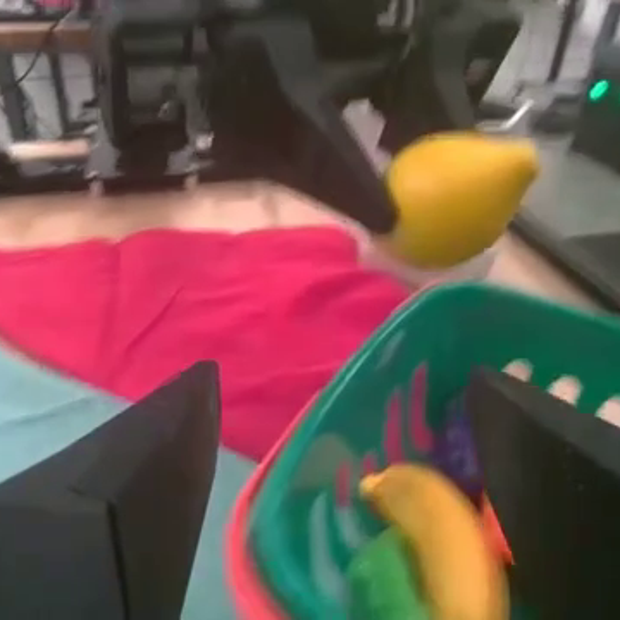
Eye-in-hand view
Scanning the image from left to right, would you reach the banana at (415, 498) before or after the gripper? after
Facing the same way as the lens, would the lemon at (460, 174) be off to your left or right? right
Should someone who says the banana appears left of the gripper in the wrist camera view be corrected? yes
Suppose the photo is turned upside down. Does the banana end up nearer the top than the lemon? yes
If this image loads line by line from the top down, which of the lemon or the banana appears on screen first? the lemon
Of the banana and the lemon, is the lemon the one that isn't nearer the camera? no
